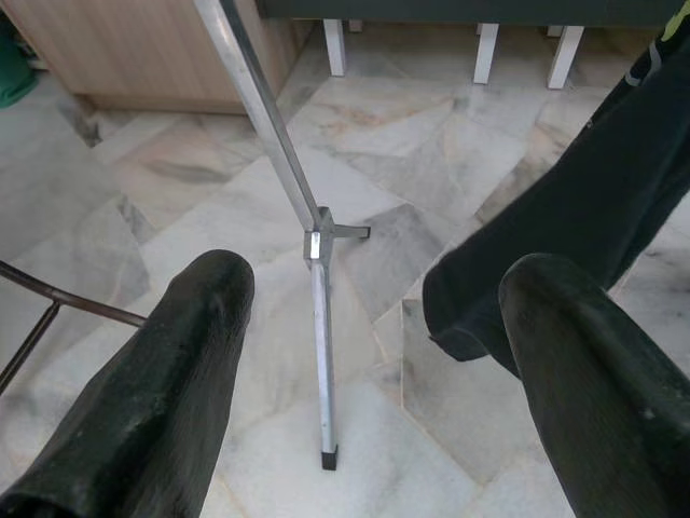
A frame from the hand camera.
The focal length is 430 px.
1. Tell me the depth offset from the rack leg at <322, 356> to the spot at pixel <552, 89>. No need to be exact.
Approximately 0.49 metres.
2. 0.04 metres — is the spot at pixel <643, 375> closer than that to the camera?
No.
3. In three-dimensional space, how far apart are the marble floor at <217, 183> and the rack leg at <322, 356>? No need to be exact.
Approximately 0.61 metres.
4. Between the spot at pixel <318, 85> and the spot at pixel <207, 316>, what's the distance? No need to be exact.
Approximately 1.24 metres.
5. 0.5 metres — is the marble floor at <217, 183> closer than that to the camera?
No.
6. Give the depth of the spot at pixel <318, 85> relative to the camera. No need to be exact.
Approximately 1.20 metres.
